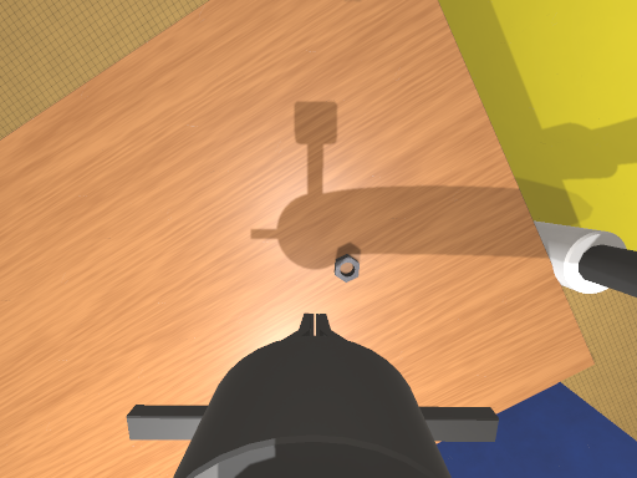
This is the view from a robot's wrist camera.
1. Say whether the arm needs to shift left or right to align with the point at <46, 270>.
left
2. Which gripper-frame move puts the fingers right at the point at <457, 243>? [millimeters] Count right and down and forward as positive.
(+200, -3, +227)
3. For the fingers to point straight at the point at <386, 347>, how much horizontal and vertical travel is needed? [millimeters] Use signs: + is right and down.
(+106, +157)
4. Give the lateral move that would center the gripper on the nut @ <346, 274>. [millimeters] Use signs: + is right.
+43
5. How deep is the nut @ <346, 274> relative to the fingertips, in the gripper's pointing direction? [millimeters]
217
